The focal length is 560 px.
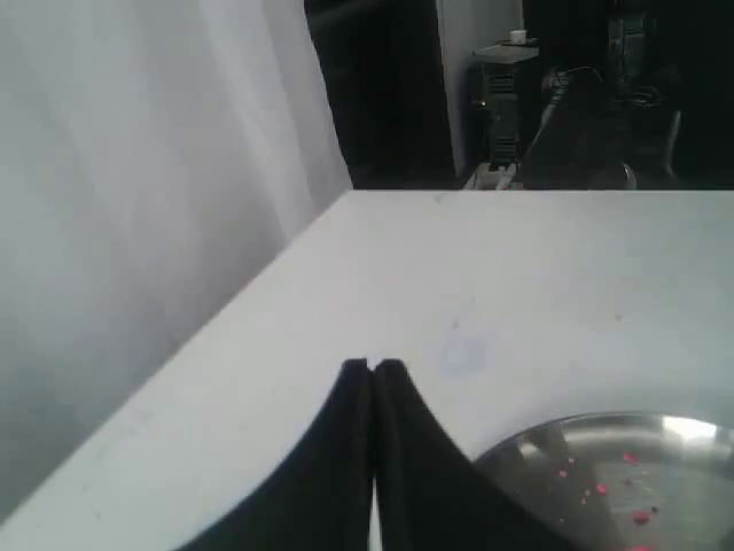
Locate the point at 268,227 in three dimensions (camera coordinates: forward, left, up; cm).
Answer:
(69.8, 11.9, 2.7)

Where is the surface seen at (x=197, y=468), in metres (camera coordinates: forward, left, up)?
(0.430, 0.126, -0.165)

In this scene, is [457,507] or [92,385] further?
[92,385]

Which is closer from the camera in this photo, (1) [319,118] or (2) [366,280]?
(2) [366,280]

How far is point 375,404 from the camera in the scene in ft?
0.311

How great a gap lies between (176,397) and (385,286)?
227 millimetres

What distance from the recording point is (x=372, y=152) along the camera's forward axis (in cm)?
192.9

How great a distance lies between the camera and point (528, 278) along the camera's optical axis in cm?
55.0

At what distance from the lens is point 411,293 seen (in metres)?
0.567

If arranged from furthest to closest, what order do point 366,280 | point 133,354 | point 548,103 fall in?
point 548,103
point 366,280
point 133,354

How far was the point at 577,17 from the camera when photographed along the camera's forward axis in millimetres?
2330

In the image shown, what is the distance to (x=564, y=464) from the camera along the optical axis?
0.356 metres

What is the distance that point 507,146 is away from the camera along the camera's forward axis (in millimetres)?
2164

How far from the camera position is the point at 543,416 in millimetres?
402

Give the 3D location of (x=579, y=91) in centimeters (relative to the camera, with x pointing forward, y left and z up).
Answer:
(252.3, -95.2, 70.3)

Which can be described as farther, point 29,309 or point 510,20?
point 510,20

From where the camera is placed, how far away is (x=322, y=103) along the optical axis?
2.521 feet

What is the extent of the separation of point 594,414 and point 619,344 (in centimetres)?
9.6

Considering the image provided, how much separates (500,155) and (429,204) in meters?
1.552

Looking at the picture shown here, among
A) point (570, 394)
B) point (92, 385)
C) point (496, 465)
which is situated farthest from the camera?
point (92, 385)

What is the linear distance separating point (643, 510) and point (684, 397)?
9.8 centimetres

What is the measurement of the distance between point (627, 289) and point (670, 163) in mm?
1102

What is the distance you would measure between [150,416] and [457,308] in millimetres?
288
